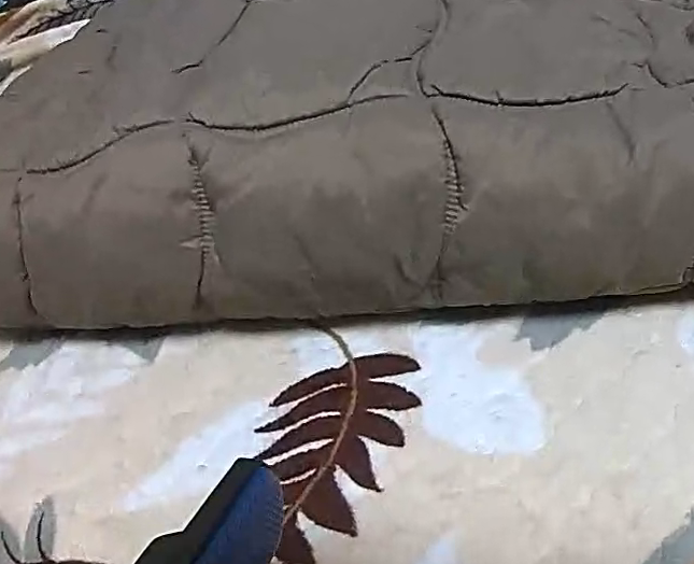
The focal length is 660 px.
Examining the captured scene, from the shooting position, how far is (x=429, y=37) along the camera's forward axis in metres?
0.264

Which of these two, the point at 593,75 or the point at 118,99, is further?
the point at 118,99

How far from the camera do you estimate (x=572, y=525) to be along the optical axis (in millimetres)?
188

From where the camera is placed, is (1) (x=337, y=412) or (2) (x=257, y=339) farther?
(2) (x=257, y=339)

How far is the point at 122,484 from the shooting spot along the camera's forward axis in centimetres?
24.4

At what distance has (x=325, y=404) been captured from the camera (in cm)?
25.6

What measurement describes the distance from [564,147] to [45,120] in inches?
10.14

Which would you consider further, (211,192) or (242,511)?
(211,192)

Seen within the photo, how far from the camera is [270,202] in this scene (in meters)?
0.244

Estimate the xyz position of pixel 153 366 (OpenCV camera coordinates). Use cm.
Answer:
(-9.1, 3.8, 29.6)

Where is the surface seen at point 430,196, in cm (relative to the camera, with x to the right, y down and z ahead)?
(2.9, -3.0, 23.0)

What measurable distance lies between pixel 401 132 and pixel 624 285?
102mm

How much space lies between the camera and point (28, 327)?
12.58 inches

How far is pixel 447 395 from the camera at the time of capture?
9.63 inches

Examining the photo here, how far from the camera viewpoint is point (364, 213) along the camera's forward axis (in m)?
0.237

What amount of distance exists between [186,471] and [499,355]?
131 mm

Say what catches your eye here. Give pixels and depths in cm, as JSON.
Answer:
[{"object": "blanket", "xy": [566, 422], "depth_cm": 22.1}]

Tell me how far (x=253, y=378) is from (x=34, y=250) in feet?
0.378
